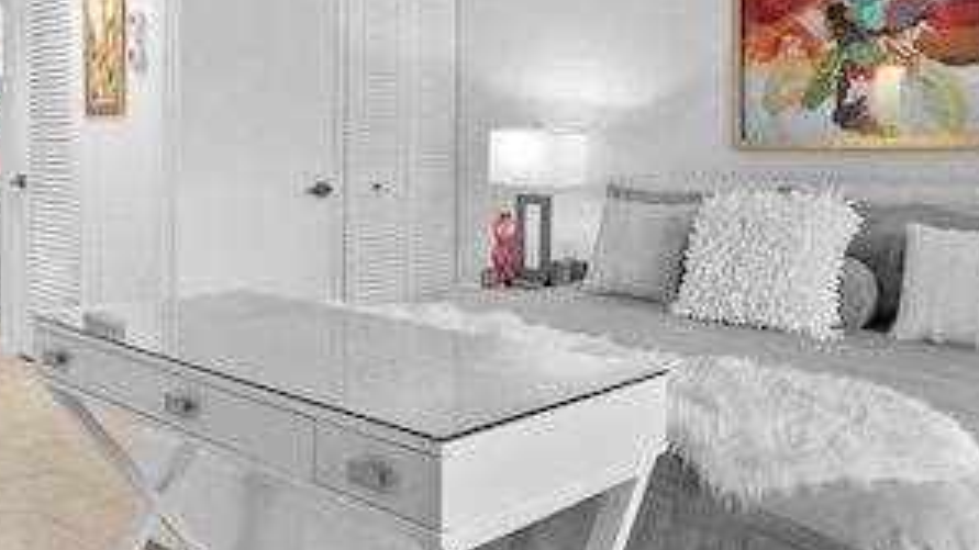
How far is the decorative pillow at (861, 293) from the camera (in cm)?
295.5
